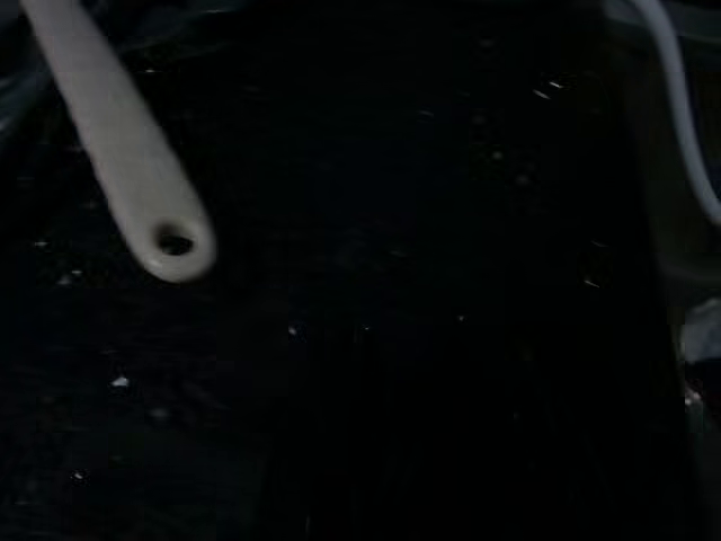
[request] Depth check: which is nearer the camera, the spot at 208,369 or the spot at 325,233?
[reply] the spot at 208,369
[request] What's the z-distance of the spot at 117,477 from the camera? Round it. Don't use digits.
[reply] four inches
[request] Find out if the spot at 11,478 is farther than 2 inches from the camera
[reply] yes
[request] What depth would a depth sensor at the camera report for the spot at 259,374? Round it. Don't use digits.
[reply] four inches
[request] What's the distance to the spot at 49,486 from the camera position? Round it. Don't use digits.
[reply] four inches
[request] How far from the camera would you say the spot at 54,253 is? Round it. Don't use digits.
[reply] five inches
